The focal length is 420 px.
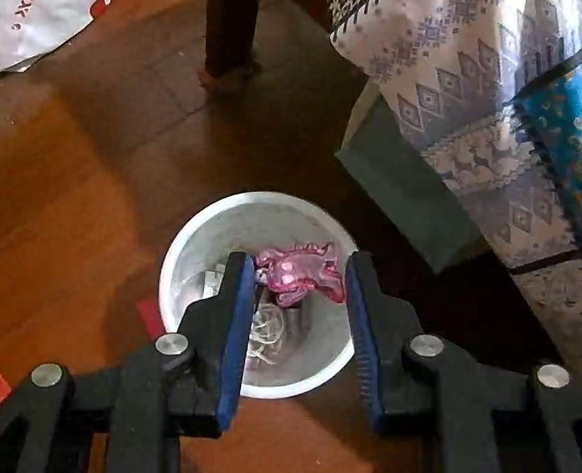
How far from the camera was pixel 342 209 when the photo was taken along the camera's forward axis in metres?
0.61

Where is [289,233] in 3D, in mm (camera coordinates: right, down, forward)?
(-2, -4, 437)

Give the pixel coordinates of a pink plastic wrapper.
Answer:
[302,275]

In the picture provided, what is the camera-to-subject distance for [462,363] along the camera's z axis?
7.6 cm

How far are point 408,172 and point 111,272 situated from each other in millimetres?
412

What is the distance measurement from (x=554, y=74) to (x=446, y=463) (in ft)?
0.76

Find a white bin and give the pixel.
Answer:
(192, 260)

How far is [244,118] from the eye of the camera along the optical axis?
24.43 inches

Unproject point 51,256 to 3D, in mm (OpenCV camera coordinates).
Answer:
(-327, 40, 512)

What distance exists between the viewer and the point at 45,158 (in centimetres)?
54.4

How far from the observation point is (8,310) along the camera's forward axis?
1.571ft

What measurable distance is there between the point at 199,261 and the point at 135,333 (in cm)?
15.6

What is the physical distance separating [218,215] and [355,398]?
0.32 meters

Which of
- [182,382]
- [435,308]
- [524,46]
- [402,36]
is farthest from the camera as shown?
[435,308]

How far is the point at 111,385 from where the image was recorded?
0.07m

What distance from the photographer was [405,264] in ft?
1.95

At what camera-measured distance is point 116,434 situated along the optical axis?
0.06 m

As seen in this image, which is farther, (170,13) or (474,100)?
(170,13)
